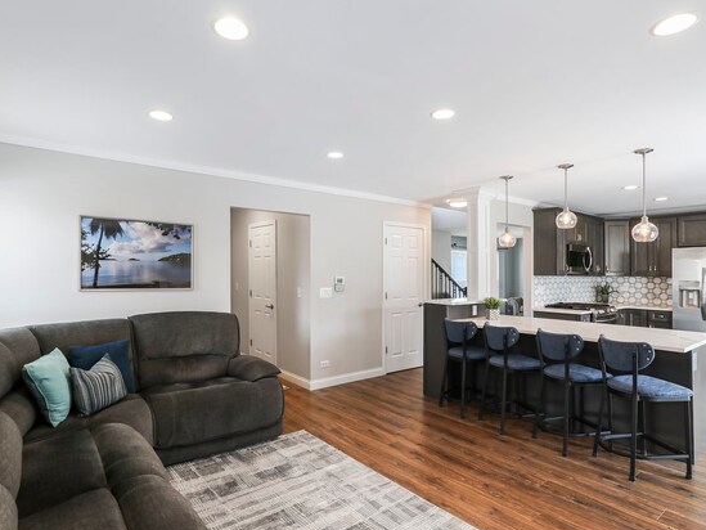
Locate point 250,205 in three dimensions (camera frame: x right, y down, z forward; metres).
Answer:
(-1.13, -0.66, 4.49)

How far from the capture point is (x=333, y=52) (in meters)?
2.00

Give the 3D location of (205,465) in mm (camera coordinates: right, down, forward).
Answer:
(-1102, 1488, 3034)

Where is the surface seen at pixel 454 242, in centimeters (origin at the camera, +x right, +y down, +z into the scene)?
(268, -60, 1083)

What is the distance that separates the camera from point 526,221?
20.2 feet

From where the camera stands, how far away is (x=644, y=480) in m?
2.88

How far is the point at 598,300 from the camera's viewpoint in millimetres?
7506

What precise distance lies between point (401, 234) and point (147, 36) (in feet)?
14.6

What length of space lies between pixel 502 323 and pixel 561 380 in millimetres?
1014

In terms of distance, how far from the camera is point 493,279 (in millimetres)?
5450

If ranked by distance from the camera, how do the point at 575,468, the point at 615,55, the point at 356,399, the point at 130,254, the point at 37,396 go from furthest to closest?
1. the point at 356,399
2. the point at 130,254
3. the point at 575,468
4. the point at 37,396
5. the point at 615,55

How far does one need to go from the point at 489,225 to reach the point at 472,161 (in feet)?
5.33

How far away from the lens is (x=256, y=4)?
1.64 m

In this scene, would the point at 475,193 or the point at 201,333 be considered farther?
the point at 475,193

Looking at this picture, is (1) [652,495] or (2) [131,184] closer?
(1) [652,495]

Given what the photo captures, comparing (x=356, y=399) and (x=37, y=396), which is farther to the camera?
(x=356, y=399)

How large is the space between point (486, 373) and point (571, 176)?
2350 mm

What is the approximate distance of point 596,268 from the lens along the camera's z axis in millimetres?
6774

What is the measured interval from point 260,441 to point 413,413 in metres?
1.60

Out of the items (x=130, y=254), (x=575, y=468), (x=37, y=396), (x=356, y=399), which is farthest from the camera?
(x=356, y=399)

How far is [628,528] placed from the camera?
233 centimetres

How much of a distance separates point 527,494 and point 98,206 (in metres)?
4.04

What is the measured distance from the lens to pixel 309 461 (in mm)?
3122
